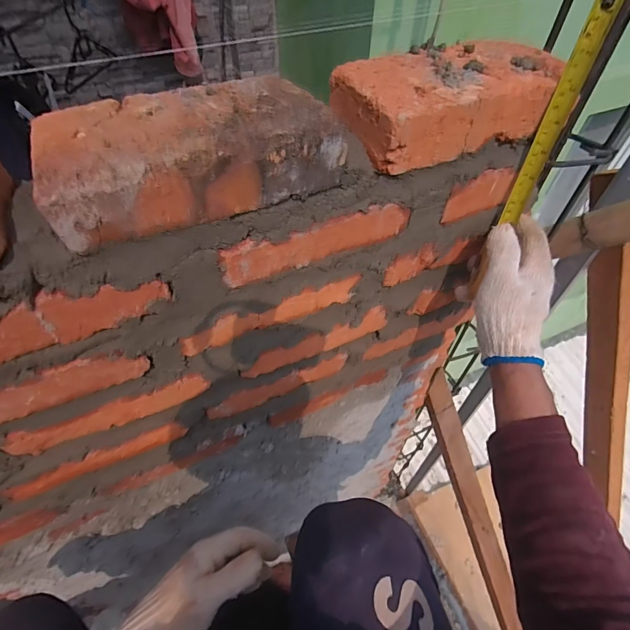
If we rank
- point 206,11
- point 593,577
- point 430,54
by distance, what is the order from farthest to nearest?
point 206,11
point 430,54
point 593,577

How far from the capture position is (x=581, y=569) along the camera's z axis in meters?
0.275

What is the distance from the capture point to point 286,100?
0.281 m

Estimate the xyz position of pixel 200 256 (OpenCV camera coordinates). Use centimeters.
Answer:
(-8.7, -4.4, 28.5)

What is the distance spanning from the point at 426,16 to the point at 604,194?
668 millimetres

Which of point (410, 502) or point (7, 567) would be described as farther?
point (410, 502)

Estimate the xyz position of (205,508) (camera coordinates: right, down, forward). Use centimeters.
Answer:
(-20.1, 35.4, 68.9)

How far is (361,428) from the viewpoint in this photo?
0.729 meters

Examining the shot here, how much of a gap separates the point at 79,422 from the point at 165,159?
28.2 cm

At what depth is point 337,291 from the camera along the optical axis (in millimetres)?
385

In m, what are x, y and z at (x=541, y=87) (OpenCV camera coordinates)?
(0.183, -0.183, 0.303)

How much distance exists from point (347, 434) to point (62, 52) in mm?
1488

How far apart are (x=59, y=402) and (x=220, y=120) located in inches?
10.83

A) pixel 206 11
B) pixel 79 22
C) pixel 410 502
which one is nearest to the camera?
pixel 79 22

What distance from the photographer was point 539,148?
1.118ft

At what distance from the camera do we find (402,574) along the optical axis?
31.7cm

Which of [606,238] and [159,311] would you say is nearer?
[159,311]

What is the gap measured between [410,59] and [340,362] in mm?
340

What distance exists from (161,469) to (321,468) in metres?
0.402

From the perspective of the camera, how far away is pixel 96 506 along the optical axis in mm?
494

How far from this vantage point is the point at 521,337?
1.143ft

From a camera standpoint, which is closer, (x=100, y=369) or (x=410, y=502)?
(x=100, y=369)

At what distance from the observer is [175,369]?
37.3cm
